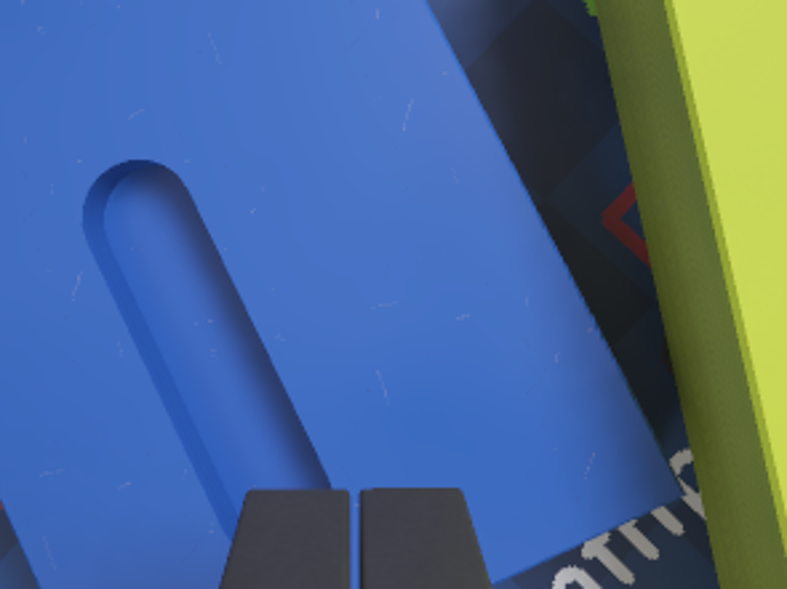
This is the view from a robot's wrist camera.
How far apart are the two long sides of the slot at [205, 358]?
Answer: around 1.8 centimeters
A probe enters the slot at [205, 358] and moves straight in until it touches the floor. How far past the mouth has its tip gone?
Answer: around 0.9 centimeters
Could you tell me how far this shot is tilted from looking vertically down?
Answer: around 5°
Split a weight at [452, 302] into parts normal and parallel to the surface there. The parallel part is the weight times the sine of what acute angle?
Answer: around 0°
